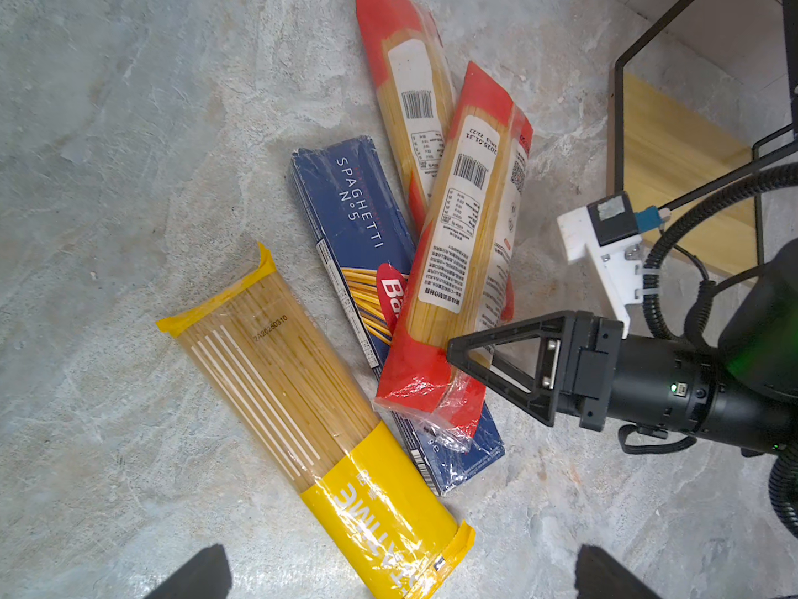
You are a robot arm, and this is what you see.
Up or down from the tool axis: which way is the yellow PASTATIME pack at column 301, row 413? down
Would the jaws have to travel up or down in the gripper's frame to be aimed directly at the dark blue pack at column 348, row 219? up
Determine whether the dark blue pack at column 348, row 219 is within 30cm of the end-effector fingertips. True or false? true
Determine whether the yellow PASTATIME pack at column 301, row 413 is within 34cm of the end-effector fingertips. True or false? true
